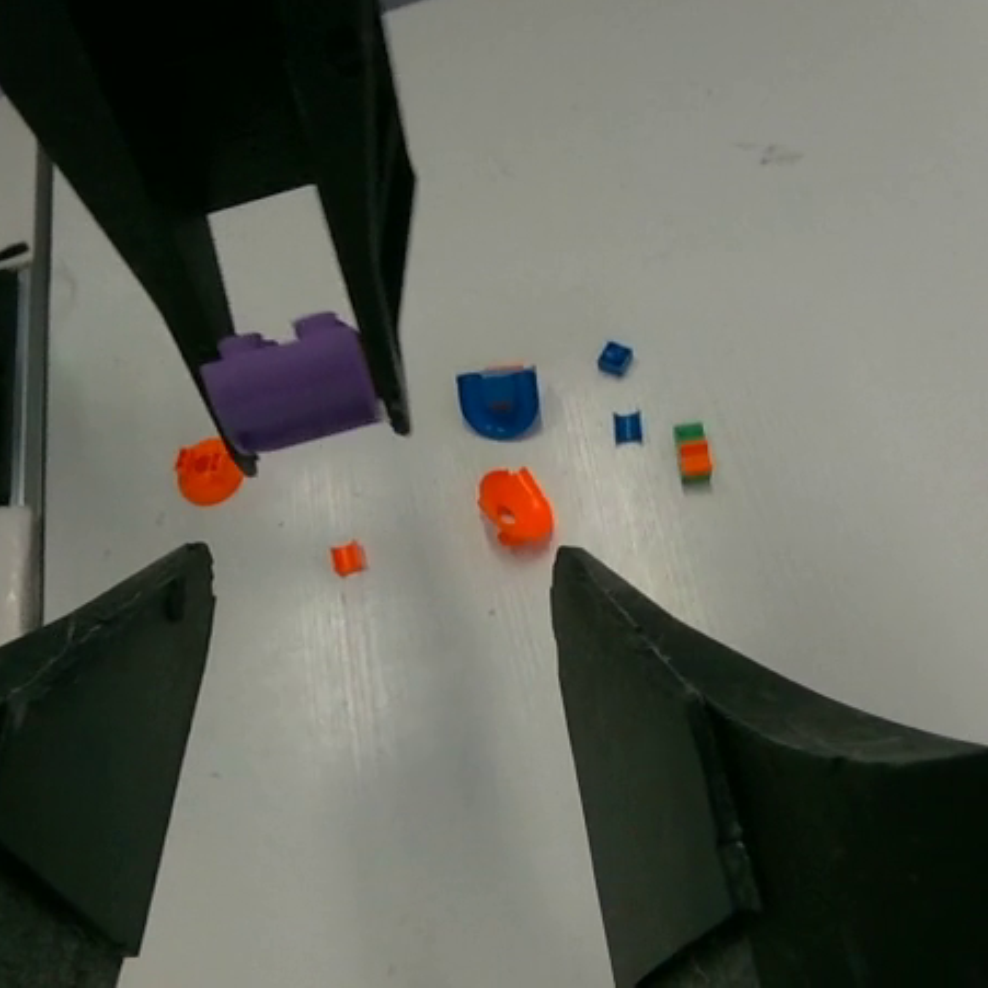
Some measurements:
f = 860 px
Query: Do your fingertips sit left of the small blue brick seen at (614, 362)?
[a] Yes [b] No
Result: a
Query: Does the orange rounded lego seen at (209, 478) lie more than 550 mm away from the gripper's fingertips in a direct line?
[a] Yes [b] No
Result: b
